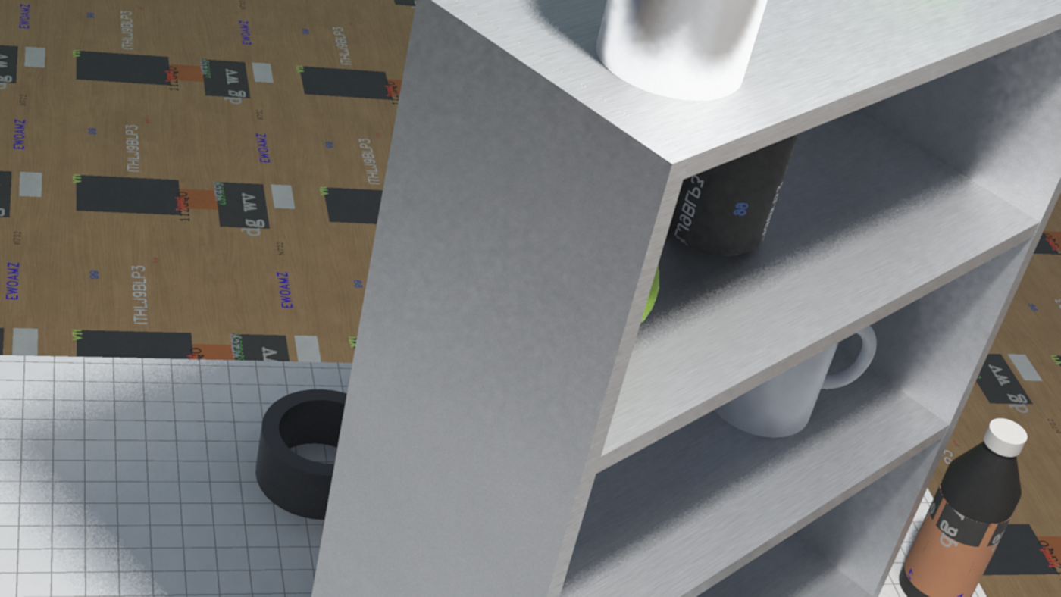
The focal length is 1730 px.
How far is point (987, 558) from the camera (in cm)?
139.0
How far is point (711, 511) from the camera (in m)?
1.164
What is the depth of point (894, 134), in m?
1.248
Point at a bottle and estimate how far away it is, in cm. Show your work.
Position in the image: (966, 517)
Opposite edges: (934, 496), (1004, 530)
Apparent size = √((1004 − 934)² + (530 − 496)²) = 78 px
Actual size ≈ 6.0 cm
Depth = focal length × actual size ÷ apparent size = 1730 × 6.0 ÷ 78 = 133.1 cm
